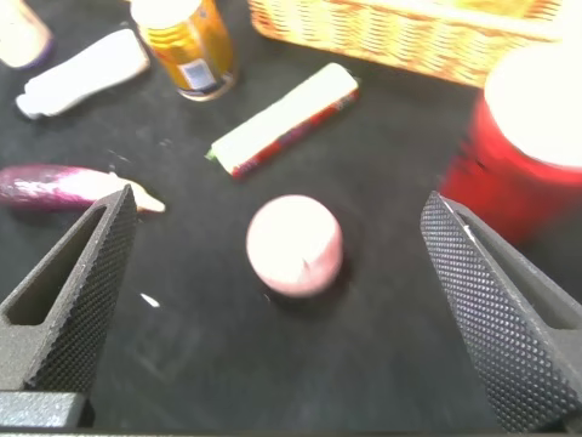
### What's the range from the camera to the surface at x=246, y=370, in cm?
The surface at x=246, y=370 sits about 28.7 centimetres away.

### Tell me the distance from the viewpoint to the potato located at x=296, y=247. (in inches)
10.5 inches or so.

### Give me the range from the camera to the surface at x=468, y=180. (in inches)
Somewhere near 8.4 inches.

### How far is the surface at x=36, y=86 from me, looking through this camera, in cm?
It's about 37.4 centimetres away.

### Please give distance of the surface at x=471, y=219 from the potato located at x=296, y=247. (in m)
0.166 metres or so.

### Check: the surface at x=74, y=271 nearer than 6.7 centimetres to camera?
No

